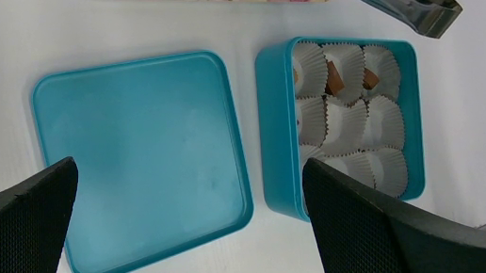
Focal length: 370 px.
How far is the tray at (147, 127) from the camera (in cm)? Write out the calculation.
True size ≈ 18.8 cm
Edge pixels: (122, 63), (168, 256)
Size in the image = √((168 - 122)² + (256 - 63)²) = 198 px
Depth = focal length × true size / size in the image = 370 × 18.8 / 198 = 35.1 cm
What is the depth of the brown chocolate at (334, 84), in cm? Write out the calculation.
True size ≈ 3.1 cm
Edge pixels: (334, 95), (336, 69)
Size in the image = √((336 - 334)² + (95 - 69)²) = 26 px
Depth = focal length × true size / size in the image = 370 × 3.1 / 26 = 44.1 cm
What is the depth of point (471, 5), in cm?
56.6
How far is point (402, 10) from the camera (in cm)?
25.7
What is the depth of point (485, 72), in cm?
57.6
